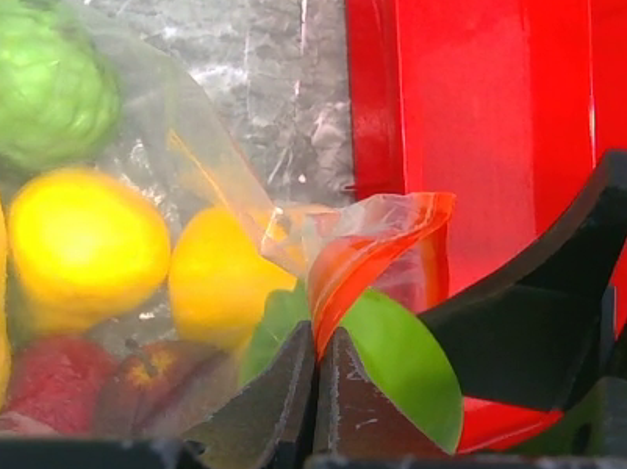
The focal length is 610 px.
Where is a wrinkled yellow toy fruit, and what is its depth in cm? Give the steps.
Position in the image: (89, 238)
Edge pixels: (12, 265), (166, 227)
Apparent span = √((166 - 12)² + (265 - 227)²) = 159 px
Actual span ≈ 6.3 cm
Distance = focal length × actual span / apparent span = 610 × 6.3 / 159 = 24.2 cm
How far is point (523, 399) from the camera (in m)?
0.217
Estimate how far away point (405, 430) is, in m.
0.084
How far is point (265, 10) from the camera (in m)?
0.367
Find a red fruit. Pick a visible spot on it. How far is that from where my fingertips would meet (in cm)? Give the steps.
Where the fingertips would meet: pixel (325, 338), depth ≈ 14.9 cm
Red fruit: pixel (61, 371), depth ≈ 25.0 cm
Ahead = object depth - fingertip depth = 25.0 - 14.9 = 10.1 cm
Right of the fingertips ≈ -11.3 cm
Down from the fingertips ≈ 2.6 cm
Total distance = √(ahead² + right² + down²) = √(10.1² + (-11.3)² + 2.6²) = 15.4 cm
